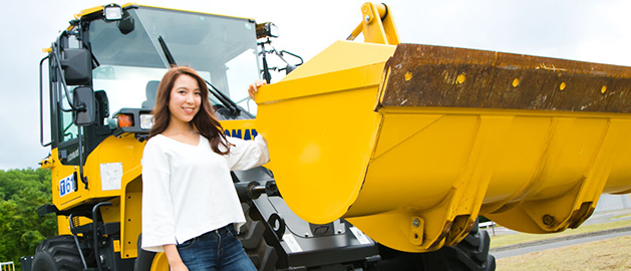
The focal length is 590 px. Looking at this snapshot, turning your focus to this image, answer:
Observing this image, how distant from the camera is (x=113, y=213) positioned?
545 cm

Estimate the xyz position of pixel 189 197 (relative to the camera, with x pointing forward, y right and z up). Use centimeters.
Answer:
(270, -58, -28)

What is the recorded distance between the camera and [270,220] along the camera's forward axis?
4.09 metres

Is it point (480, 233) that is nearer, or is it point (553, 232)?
point (553, 232)

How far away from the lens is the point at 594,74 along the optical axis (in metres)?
3.04

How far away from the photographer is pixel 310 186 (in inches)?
124

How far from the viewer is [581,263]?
7274 mm

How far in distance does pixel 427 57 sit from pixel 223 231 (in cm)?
122

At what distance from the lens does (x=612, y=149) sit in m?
3.41

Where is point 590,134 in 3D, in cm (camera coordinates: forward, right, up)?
(332, 155, 0)

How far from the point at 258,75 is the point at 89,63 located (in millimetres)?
1825

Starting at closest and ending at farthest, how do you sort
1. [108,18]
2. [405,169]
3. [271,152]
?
[405,169], [271,152], [108,18]

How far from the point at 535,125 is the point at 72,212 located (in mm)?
4603

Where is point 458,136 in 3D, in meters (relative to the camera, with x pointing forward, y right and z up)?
(2.94, 0.71, 0.00)

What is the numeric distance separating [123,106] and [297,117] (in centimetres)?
239

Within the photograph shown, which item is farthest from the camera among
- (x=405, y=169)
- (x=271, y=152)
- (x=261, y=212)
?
(x=261, y=212)

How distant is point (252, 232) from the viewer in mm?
3820

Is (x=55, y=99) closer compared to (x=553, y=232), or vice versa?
(x=553, y=232)

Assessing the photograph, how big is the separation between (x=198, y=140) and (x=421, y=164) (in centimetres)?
110

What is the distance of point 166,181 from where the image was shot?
8.79 feet

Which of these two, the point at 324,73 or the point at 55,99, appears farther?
the point at 55,99

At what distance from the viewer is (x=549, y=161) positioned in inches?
127

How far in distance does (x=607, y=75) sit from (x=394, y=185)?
1.29 meters
